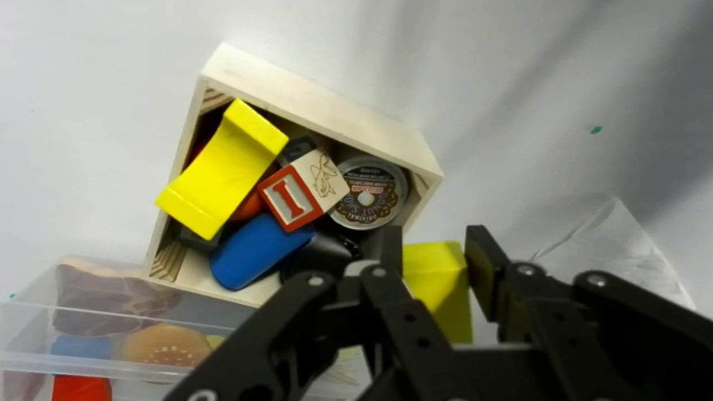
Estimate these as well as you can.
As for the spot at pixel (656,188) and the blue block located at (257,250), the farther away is the spot at pixel (656,188).
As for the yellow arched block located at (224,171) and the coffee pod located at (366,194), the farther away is the coffee pod.
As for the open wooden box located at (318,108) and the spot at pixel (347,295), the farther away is the open wooden box located at (318,108).
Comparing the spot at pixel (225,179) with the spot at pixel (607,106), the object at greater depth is the spot at pixel (607,106).
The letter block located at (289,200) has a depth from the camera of 21.7 centimetres.
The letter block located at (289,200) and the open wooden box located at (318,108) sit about 5.1 centimetres from each other.
